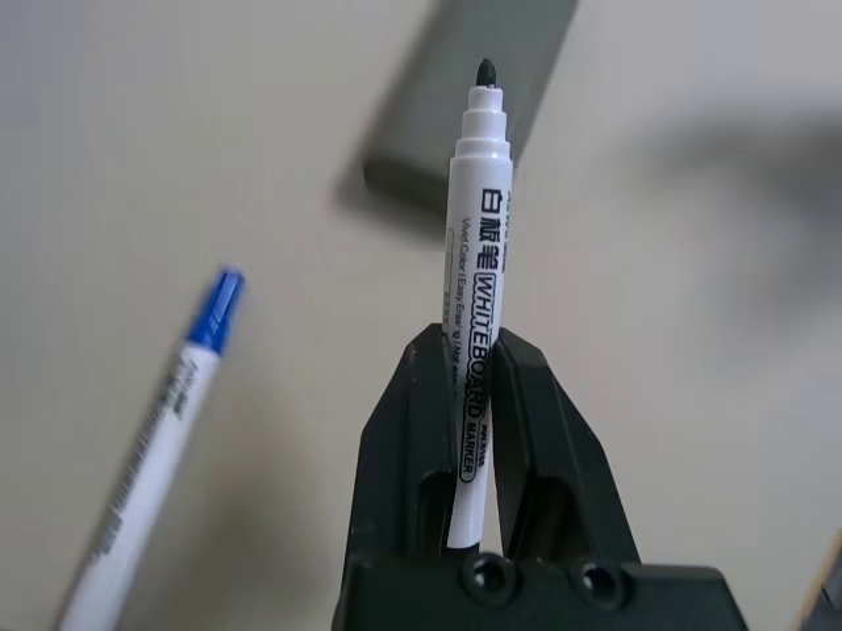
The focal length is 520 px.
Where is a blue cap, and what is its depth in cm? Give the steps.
Location: (208, 331)
Edges: (203, 346), (236, 271)
Apparent span = √((236 - 203)² + (346 - 271)²) = 82 px
Real span ≈ 3.2 cm
Depth = focal length · real span / apparent span = 520 · 3.2 / 82 = 20.3 cm
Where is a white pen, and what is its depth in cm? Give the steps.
Location: (480, 164)
Edges: (443, 302), (500, 306)
Apparent span = √((500 - 443)² + (306 - 302)²) = 57 px
Real span ≈ 1.2 cm
Depth = focal length · real span / apparent span = 520 · 1.2 / 57 = 10.9 cm
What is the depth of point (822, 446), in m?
0.221
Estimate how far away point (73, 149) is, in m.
0.220
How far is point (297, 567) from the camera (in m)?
0.181
